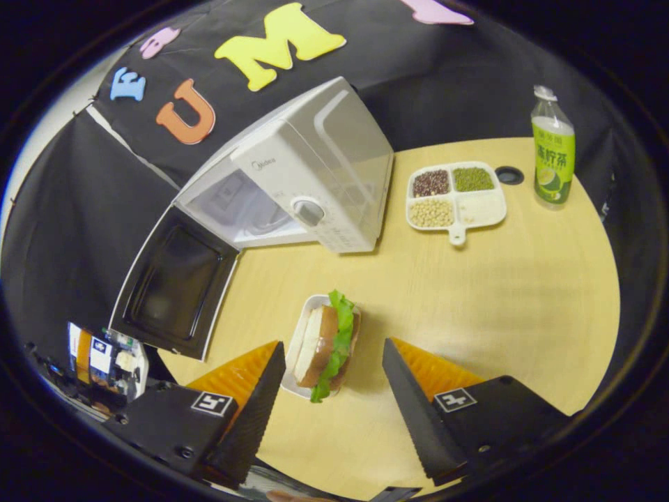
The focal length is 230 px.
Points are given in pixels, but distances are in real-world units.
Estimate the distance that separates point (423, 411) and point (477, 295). 210 mm
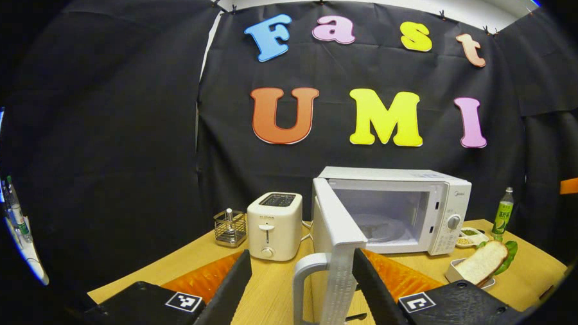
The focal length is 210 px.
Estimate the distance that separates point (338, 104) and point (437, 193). 585 mm
